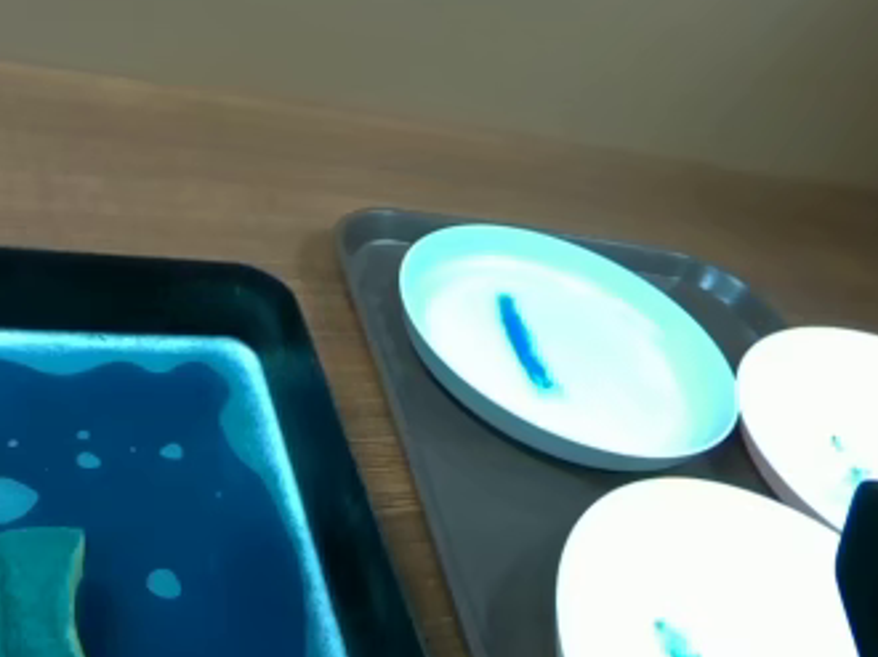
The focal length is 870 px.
To line up with the flooded plate at [554, 341], the gripper must shift right.
The flooded plate at [554, 341] has a depth from the camera of 463 mm.
